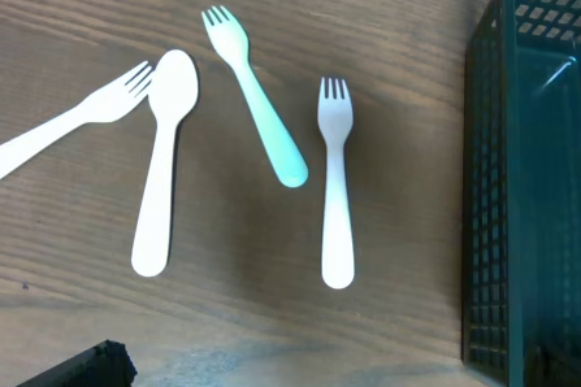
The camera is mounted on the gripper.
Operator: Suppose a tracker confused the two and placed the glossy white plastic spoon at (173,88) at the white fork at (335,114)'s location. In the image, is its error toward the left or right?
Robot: right
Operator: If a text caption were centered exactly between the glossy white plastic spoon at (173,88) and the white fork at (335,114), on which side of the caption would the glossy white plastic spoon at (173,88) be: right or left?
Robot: left
